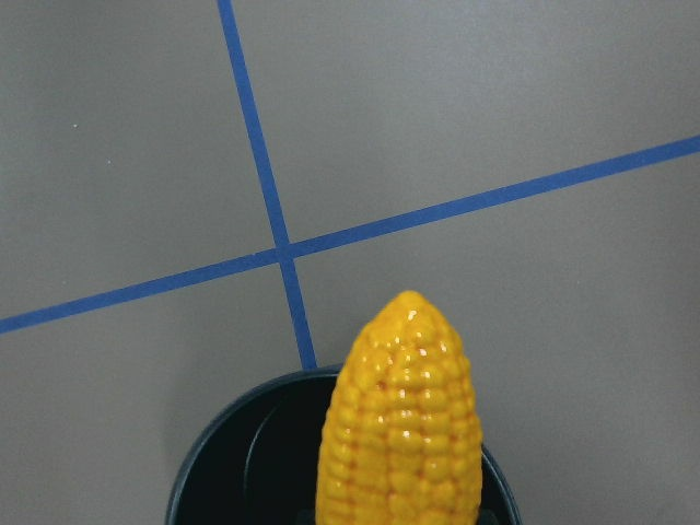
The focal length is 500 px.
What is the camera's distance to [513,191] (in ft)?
1.074

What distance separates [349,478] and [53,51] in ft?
1.316

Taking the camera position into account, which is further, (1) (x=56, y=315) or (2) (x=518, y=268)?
(1) (x=56, y=315)

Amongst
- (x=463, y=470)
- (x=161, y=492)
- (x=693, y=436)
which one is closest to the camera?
(x=463, y=470)

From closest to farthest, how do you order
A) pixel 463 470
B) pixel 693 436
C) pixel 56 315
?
pixel 463 470, pixel 693 436, pixel 56 315

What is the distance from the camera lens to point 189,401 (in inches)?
13.54

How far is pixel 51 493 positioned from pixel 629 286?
1.350 feet

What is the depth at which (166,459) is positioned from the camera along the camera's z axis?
1.122 ft

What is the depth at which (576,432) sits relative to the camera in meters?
0.310

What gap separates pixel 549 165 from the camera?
0.326m

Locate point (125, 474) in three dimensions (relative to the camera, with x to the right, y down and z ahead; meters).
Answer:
(-0.154, 0.146, 0.345)

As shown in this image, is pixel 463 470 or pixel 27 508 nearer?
pixel 463 470

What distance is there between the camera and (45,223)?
0.371 metres

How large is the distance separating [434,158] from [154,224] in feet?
0.660

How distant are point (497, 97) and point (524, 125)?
2.6 centimetres

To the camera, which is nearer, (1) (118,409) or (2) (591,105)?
(2) (591,105)

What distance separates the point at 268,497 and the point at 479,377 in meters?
0.156

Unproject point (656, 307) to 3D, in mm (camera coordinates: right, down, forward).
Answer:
(189, 29, 310)

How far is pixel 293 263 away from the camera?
0.343m

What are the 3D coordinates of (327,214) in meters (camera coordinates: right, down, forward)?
(-0.015, -0.031, 0.343)

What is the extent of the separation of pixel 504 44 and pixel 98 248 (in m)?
0.316

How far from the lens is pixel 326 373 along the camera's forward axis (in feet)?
0.819

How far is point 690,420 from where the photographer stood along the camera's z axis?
30.2cm
